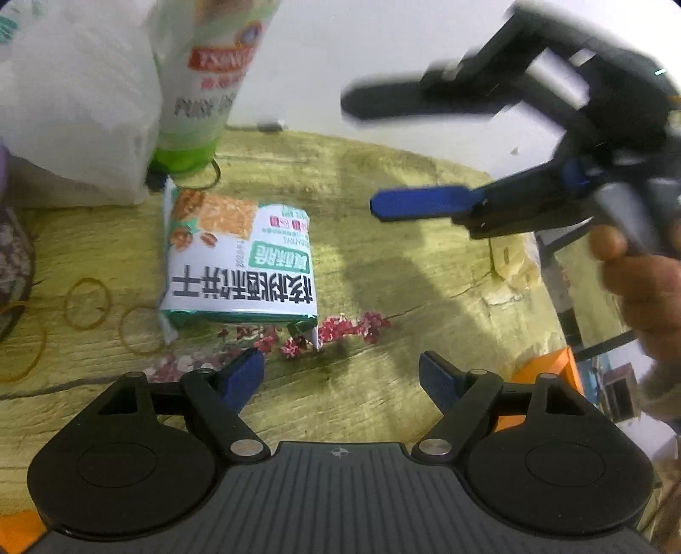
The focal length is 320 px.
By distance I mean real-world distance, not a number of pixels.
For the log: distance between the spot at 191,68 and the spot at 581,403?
20.5 centimetres
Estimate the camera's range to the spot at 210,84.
13.3 centimetres
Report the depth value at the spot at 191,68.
11.9 centimetres
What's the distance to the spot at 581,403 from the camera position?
6.7 centimetres
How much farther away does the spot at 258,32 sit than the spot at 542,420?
5.9 centimetres
